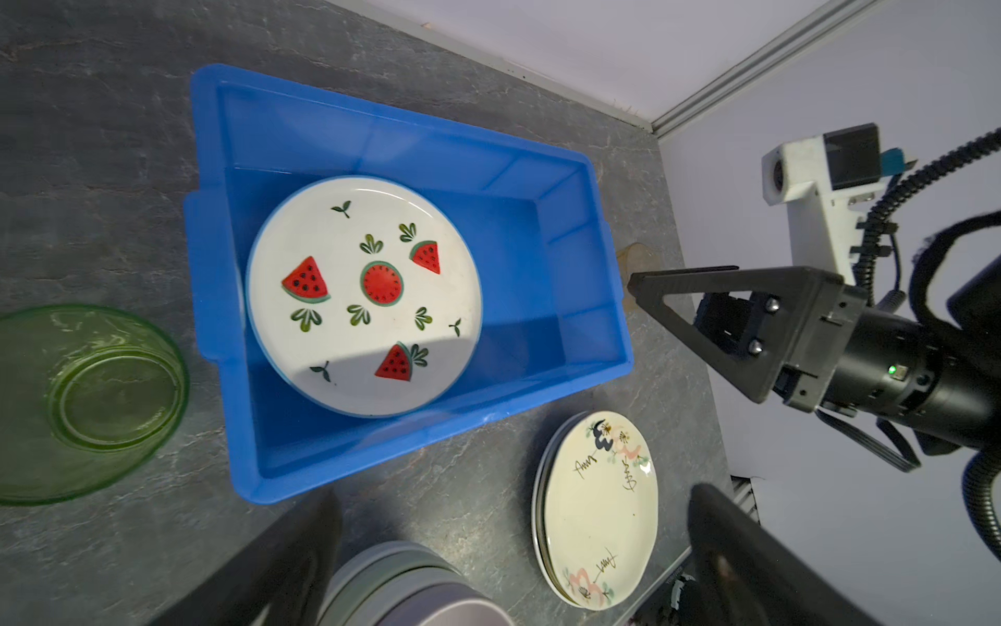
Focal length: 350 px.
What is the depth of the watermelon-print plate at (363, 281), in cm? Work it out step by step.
Real span ≈ 20.0 cm
Edge pixels: (364, 177), (364, 416)
Apparent span = 416 - 177 = 239 px
Depth = focal length × real span / apparent span = 350 × 20.0 / 239 = 29.3 cm
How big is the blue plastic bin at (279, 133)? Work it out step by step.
Real span ≈ 37.5 cm
Edge pixels: (193, 296), (598, 194)
Apparent span = √((598 - 193)² + (296 - 194)²) = 418 px
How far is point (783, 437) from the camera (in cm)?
64.9
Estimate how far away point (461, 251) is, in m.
0.379
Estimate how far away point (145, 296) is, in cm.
24.7
